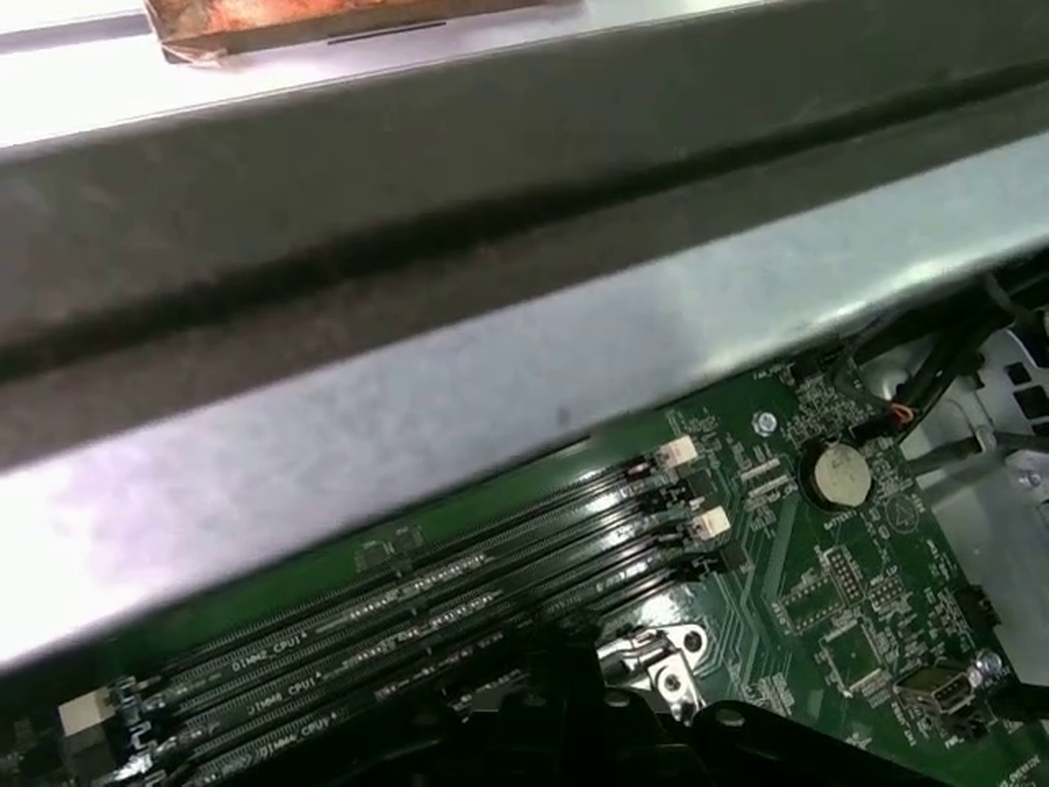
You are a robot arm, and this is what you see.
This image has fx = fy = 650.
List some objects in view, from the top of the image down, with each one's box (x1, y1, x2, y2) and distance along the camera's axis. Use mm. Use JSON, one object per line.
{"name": "grey metal bar", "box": [0, 134, 1049, 667], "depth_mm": 24}
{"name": "black cable", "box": [985, 274, 1047, 338], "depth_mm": 221}
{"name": "black cable", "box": [829, 315, 897, 410], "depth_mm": 213}
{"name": "black cable", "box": [898, 326, 997, 441], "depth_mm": 233}
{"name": "green motherboard", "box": [107, 364, 1049, 787], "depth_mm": 191}
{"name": "black cable", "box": [908, 433, 1049, 475], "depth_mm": 235}
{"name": "black memory slot", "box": [146, 484, 647, 715], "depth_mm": 150}
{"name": "black memory slot", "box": [177, 512, 664, 744], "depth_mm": 156}
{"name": "black memory slot", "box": [185, 544, 667, 787], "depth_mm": 180}
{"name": "silver metal latch", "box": [598, 625, 710, 725], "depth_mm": 173}

